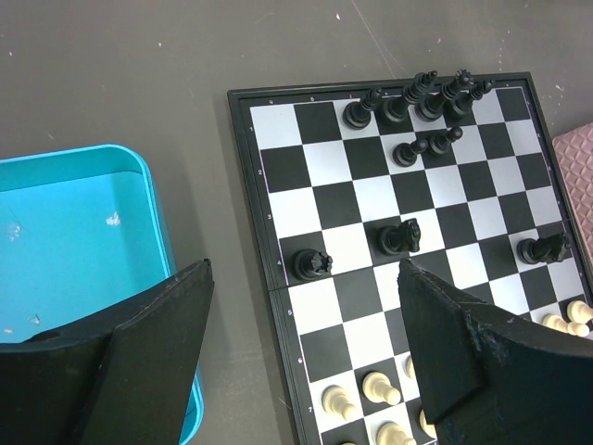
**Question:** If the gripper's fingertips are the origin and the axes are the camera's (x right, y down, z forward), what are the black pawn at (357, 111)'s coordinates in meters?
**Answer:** (0.044, -0.109, 0.144)

